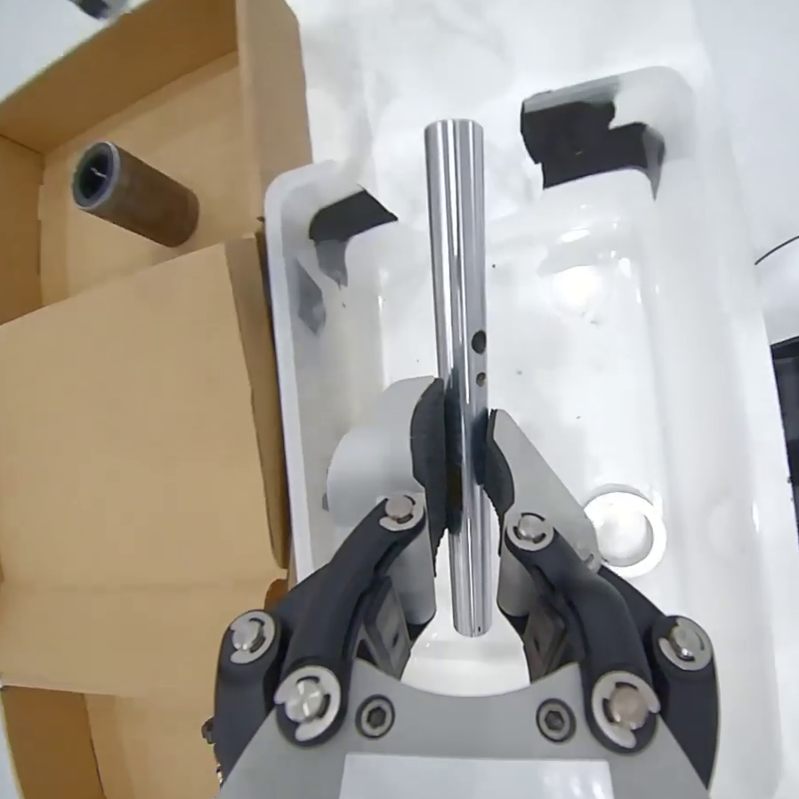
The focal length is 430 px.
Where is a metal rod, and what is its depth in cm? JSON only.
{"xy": [454, 146], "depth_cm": 10.7}
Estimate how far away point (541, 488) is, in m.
0.102
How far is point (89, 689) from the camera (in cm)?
27.0
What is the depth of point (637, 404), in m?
0.253
